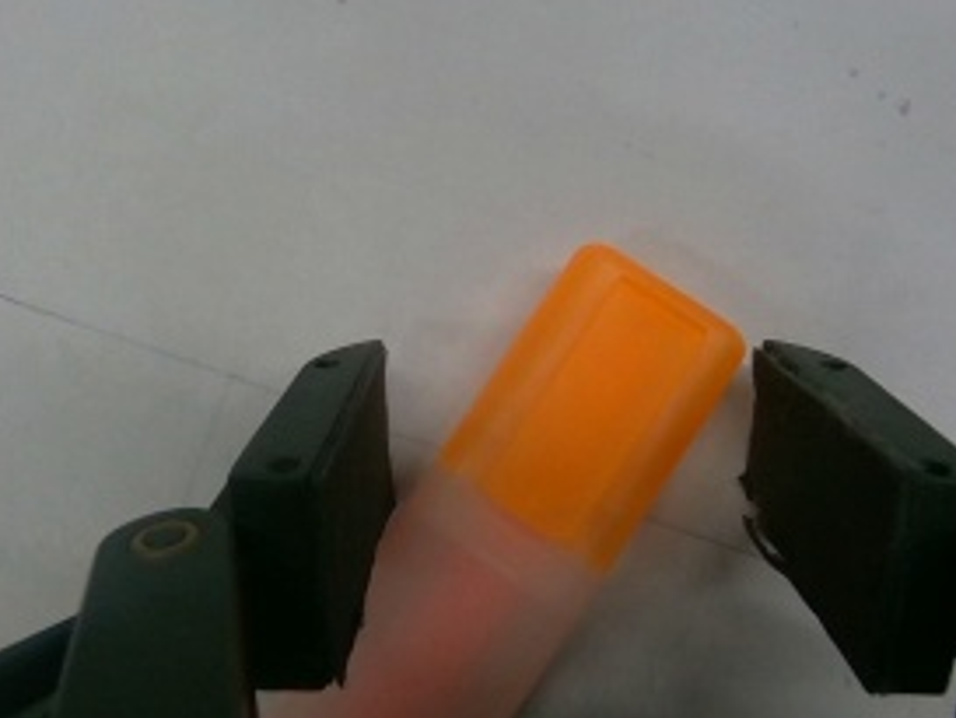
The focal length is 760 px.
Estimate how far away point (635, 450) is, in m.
0.09
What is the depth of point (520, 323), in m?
0.11
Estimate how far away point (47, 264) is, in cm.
11.2
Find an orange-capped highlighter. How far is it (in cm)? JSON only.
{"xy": [513, 527], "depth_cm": 9.1}
